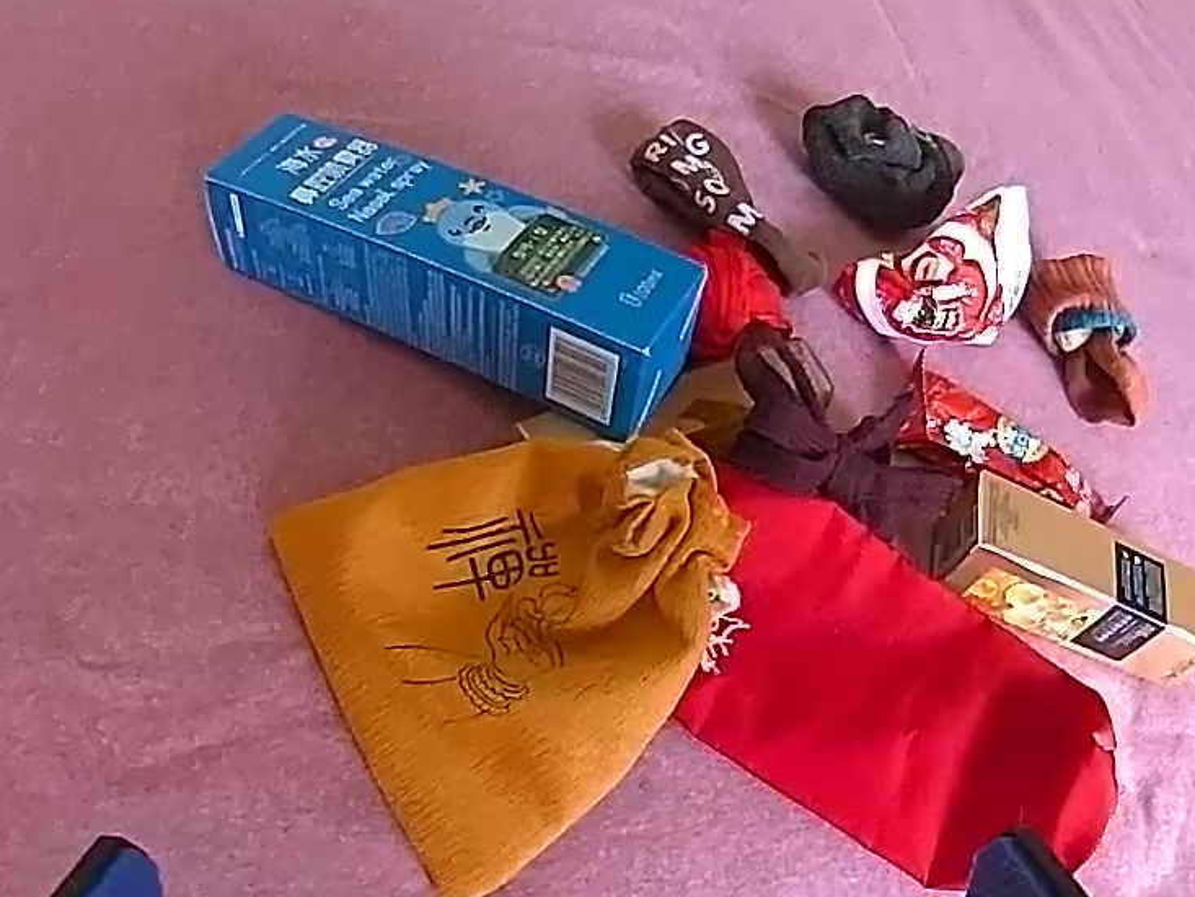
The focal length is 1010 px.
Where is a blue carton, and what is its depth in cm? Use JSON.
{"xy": [449, 268], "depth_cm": 30.1}
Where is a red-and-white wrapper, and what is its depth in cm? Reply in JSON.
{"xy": [946, 276], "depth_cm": 37.9}
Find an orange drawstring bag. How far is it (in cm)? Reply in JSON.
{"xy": [506, 643], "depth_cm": 28.0}
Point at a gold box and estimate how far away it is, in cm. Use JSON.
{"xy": [1084, 586], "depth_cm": 33.4}
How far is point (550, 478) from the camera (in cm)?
28.4
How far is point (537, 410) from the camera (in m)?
0.35
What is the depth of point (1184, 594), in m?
0.34
